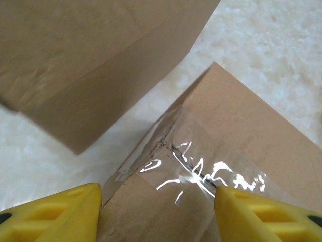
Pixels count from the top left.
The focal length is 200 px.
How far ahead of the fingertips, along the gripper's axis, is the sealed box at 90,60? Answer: 1.3 in.
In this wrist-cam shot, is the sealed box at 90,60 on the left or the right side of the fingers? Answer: Left.
